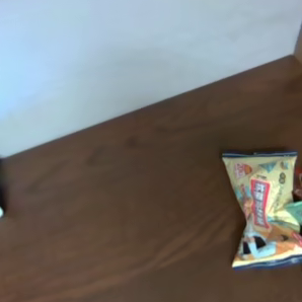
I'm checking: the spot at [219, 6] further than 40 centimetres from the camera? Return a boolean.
true
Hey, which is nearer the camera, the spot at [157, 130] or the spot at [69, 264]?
the spot at [69, 264]
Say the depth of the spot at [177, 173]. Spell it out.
sixty-six centimetres
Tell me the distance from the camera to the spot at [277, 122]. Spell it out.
seventy centimetres
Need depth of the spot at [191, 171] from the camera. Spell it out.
sixty-six centimetres
